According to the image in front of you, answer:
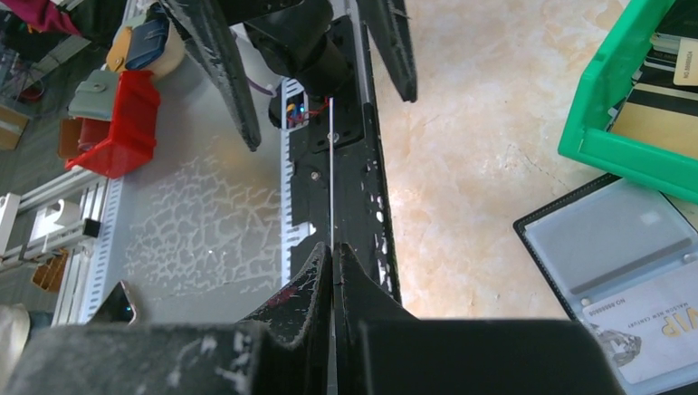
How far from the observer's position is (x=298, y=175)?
1.560 ft

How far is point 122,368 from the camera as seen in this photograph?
3.1 centimetres

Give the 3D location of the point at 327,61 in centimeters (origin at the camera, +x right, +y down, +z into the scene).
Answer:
(-2.5, -15.5, 44.5)

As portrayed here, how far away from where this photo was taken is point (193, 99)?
0.646m

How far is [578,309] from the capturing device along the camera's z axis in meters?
0.288

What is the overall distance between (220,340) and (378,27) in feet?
0.447

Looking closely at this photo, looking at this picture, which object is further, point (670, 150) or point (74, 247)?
point (74, 247)

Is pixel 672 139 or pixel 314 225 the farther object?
pixel 314 225

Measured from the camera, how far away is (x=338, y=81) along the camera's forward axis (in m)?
0.470

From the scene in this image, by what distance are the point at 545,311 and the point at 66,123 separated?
2.359ft

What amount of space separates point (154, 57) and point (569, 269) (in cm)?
68.3

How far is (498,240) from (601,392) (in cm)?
33.3

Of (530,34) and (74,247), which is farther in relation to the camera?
(74,247)

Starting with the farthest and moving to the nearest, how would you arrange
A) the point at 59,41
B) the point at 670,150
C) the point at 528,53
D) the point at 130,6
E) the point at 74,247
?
the point at 59,41
the point at 130,6
the point at 74,247
the point at 528,53
the point at 670,150

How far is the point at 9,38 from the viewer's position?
2.707 m

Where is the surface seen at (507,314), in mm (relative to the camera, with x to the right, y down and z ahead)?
(129, 96, 319)

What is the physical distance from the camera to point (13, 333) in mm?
748

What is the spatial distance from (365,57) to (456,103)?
5.87 inches

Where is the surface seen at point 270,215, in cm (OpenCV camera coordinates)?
(-9.6, 2.1, 47.5)

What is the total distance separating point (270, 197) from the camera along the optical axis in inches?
19.12

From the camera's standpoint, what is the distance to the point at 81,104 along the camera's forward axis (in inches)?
23.78

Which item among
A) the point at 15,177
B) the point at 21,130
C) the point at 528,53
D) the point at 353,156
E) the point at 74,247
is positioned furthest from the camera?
the point at 21,130

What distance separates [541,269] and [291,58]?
306mm
